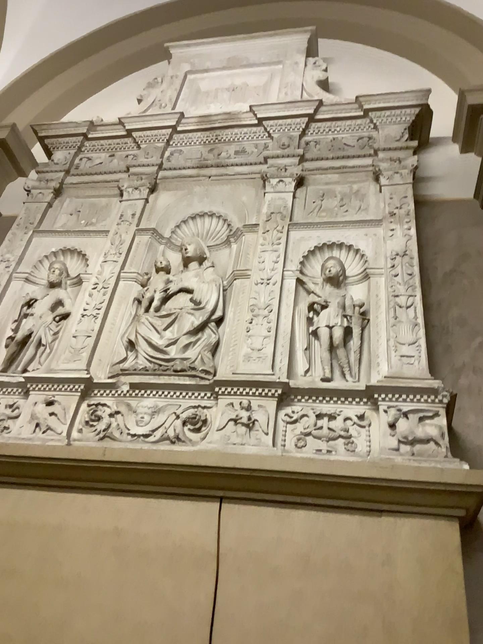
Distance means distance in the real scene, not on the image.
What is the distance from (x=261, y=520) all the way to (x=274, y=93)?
2.56m

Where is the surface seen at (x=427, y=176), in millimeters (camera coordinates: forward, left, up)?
(2896, -999, 779)

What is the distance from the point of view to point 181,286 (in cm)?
243

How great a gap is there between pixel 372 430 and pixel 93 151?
2.36 metres

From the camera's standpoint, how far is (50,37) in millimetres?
3779

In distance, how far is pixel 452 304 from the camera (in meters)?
2.33

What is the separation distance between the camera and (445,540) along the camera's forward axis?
1.55 meters

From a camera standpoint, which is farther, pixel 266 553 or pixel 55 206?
pixel 55 206

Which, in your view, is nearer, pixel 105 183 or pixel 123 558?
pixel 123 558

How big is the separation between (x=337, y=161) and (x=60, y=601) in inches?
91.0

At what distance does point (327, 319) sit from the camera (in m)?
2.20

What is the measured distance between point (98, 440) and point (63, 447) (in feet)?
0.42

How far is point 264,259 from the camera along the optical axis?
2.43 m

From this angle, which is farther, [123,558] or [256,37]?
[256,37]

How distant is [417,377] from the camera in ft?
6.24

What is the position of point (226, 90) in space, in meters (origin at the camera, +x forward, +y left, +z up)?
(3.35, 0.10, 1.44)

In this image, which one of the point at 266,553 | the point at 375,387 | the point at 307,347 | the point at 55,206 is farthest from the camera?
the point at 55,206

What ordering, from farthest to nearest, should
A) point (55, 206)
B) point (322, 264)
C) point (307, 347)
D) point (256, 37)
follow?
point (256, 37)
point (55, 206)
point (322, 264)
point (307, 347)

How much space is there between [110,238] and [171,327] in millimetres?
734

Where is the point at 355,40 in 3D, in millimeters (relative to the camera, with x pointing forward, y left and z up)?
(3734, -781, 1950)

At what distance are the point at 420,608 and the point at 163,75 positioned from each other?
339 centimetres

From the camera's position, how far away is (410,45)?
3498mm

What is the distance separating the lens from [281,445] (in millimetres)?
1830
